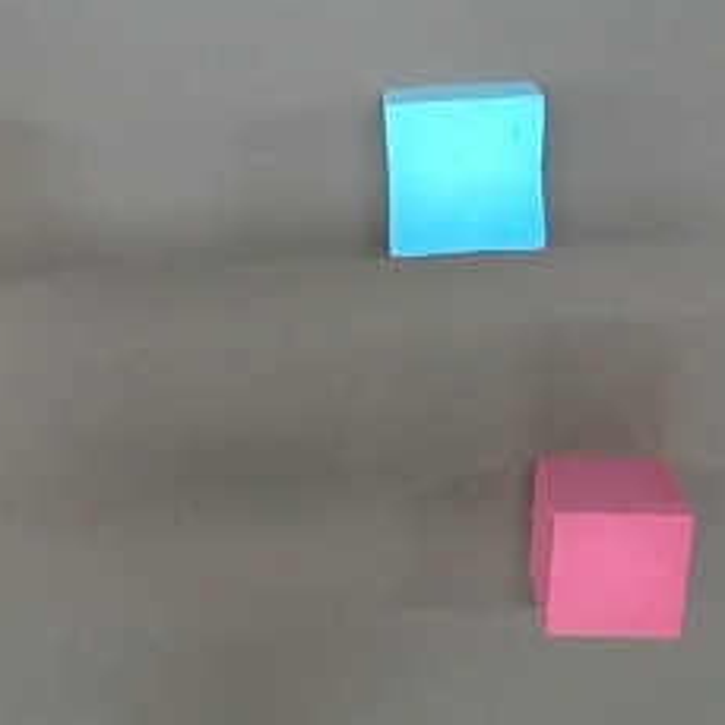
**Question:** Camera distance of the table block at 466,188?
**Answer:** 465 mm

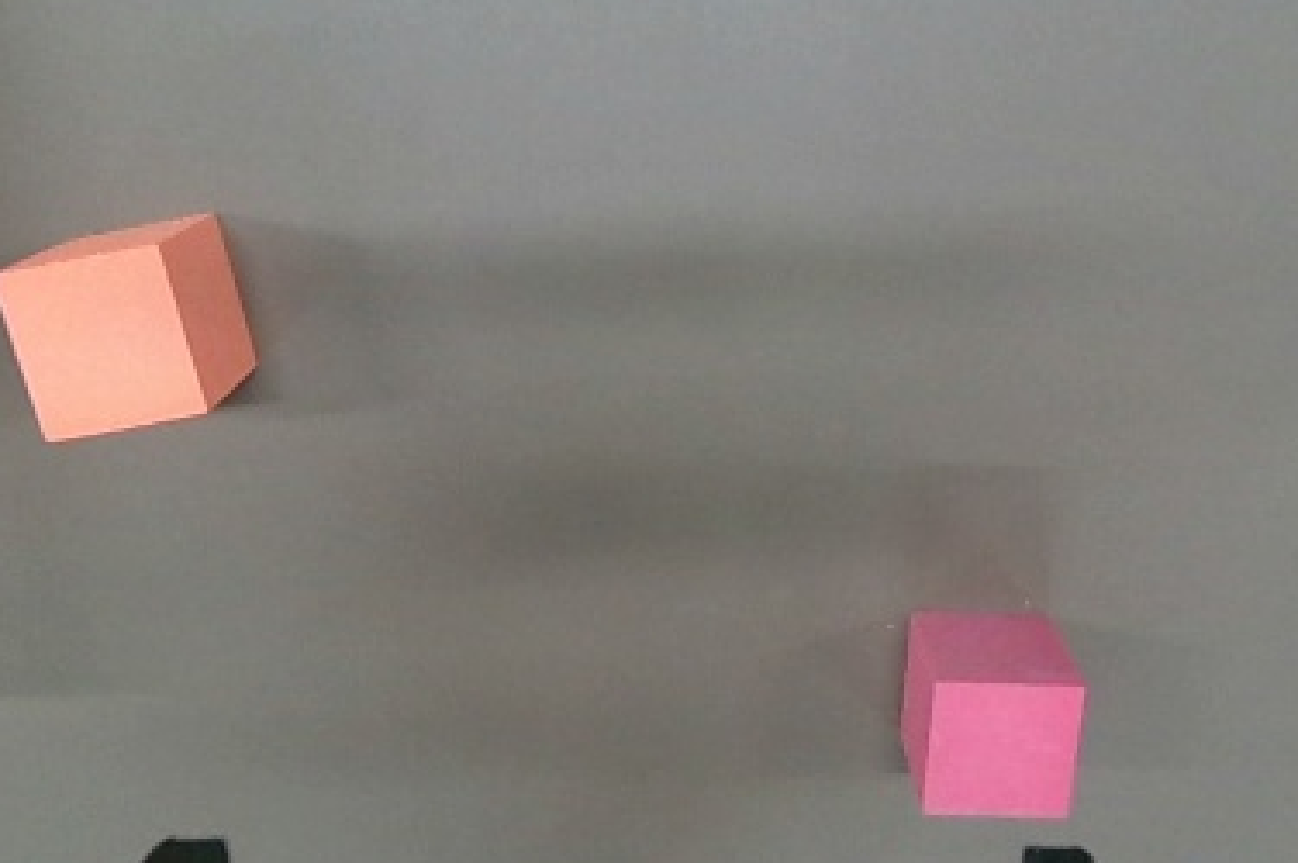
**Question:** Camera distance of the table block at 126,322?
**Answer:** 455 mm

